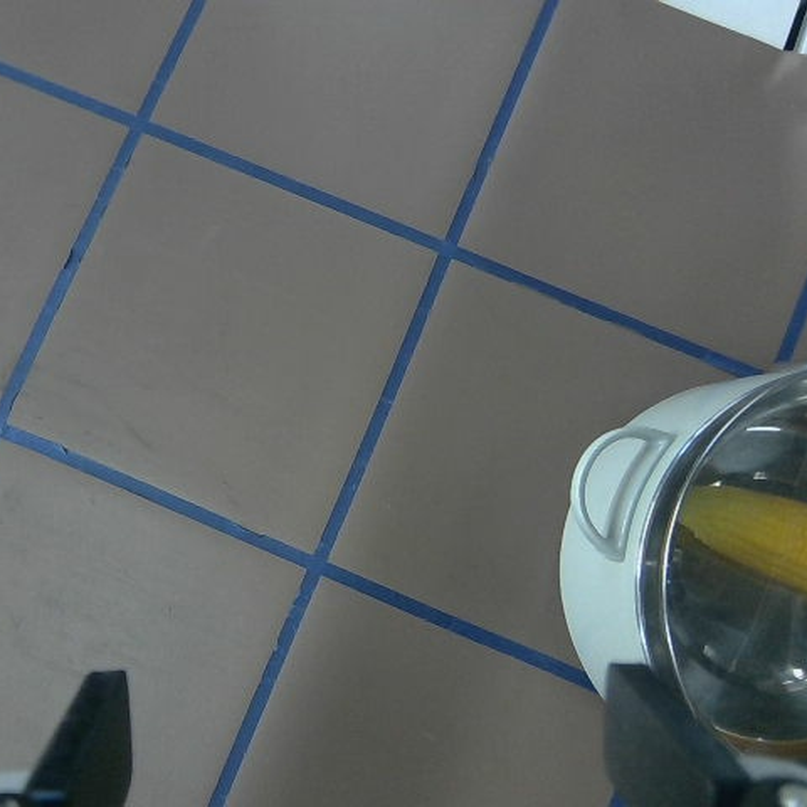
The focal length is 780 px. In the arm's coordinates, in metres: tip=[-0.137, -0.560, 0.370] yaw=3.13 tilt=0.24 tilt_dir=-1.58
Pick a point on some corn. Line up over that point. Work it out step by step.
Corn: at (779, 537)
Going straight down, the gripper lands at: (320, 562)
Offset right in the image ~ 0.258 m
Offset up in the image ~ 0.018 m
Image right, in the arm's axes = (cos(yaw), sin(yaw)) = (cos(3.13), sin(3.13)) = (-1.000, 0.012)
Image up, in the arm's axes = (-sin(yaw), cos(yaw)) = (-0.012, -1.000)
Move = offset right * image right + offset up * image up = 0.258 * (-1.000, 0.012) + 0.018 * (-0.012, -1.000) = (-0.258, -0.015) m
Target = tip + move = (-0.137, -0.560) + (-0.258, -0.015) = (-0.395, -0.575) m
Distance to move = sqrt((-0.258)**2 + (-0.015)**2) = 0.258 m
Already lined up (within 0.02 m)? 0.258 >= 0.02, so no
